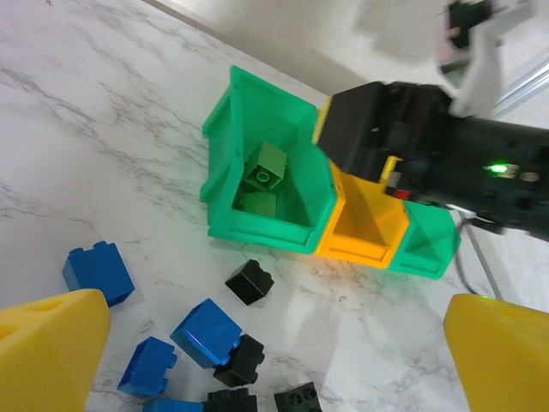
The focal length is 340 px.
The orange bin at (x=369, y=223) sits on which side of the fingers, left or right? -> right
How far is it from the fingertips to the blue brick at (x=98, y=268), in metres? -> 0.182
In the approach direction, what's the distance between the fingertips and the orange bin, in metres? -> 0.310
